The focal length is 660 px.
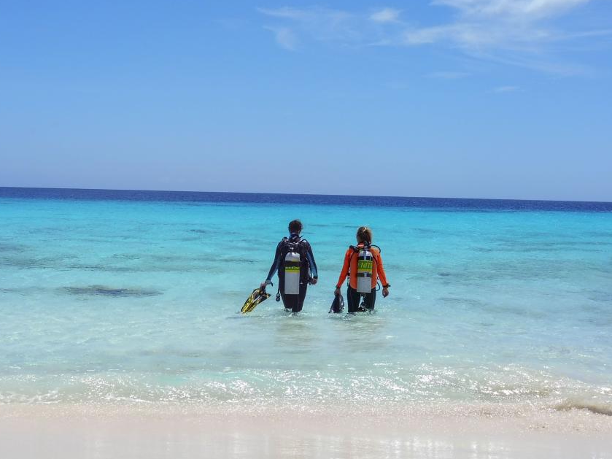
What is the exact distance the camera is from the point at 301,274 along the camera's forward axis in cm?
1010

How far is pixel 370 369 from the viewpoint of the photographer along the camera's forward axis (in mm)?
7084

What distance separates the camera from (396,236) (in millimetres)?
32472

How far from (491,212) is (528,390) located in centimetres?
7581

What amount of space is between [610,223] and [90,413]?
55211mm

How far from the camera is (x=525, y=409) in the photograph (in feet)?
19.9

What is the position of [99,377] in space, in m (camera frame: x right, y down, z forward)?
(-2.09, 1.50, 6.48)

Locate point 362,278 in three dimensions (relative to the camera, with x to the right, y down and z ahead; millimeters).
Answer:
(841, 735, 9911)

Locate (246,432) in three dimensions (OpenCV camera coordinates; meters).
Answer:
(-0.47, 1.61, 5.15)

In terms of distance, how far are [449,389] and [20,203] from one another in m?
71.6

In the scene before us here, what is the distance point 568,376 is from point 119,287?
852 cm

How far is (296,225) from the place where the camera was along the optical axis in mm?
9820

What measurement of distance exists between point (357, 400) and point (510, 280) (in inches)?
406

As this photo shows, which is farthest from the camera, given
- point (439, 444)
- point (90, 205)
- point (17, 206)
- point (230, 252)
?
point (90, 205)

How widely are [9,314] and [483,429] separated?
23.8 feet

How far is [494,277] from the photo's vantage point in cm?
1593

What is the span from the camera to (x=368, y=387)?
21.3 ft

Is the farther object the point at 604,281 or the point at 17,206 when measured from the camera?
the point at 17,206

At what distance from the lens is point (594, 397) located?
21.1ft

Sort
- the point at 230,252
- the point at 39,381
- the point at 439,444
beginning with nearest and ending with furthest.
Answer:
the point at 439,444
the point at 39,381
the point at 230,252

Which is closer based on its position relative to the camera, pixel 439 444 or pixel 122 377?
pixel 439 444

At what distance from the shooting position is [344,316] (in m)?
10.1

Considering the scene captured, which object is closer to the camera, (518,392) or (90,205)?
(518,392)
